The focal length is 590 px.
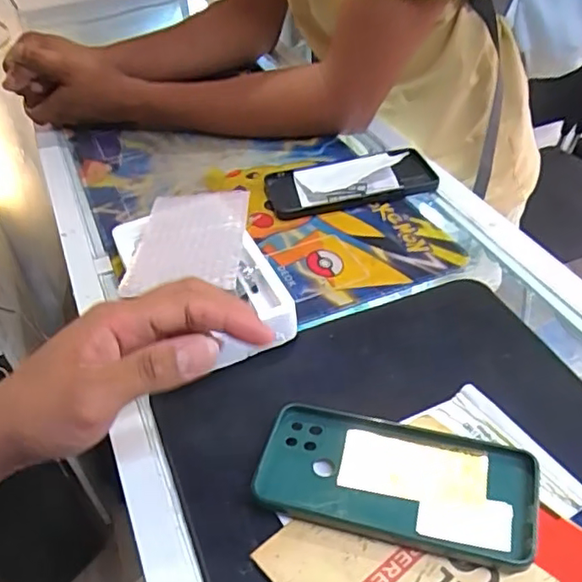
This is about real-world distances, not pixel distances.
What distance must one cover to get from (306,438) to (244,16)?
69.5 centimetres

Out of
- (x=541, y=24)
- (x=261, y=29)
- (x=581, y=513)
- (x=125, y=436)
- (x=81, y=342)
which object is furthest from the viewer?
(x=261, y=29)

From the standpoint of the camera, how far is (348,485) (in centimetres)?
36.4

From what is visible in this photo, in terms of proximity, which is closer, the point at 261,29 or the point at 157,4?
the point at 261,29

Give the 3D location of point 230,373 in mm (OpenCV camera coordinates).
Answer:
(-48, 66, 458)

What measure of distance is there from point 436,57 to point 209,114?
0.292 metres

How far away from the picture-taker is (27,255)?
1.529 m

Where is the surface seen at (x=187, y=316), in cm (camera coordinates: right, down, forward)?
(-5.6, 1.5, 31.5)

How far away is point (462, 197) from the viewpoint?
24.16 inches

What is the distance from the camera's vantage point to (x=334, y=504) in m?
0.351

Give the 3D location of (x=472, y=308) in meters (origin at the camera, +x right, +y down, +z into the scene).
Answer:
(0.149, 0.016, 0.490)

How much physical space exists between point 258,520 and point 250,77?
1.740ft

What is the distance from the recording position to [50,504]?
1.393 metres

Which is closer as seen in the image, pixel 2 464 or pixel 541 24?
pixel 2 464

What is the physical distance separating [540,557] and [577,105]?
5.431 ft

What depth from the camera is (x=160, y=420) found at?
426 millimetres

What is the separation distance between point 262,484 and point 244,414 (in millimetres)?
77

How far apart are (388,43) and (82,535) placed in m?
1.283

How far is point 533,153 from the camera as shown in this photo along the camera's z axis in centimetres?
88.9

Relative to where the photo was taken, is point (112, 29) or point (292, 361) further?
point (112, 29)

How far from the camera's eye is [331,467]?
14.86 inches

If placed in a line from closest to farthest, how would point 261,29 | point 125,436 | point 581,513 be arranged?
point 581,513, point 125,436, point 261,29

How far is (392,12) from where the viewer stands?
0.617 m
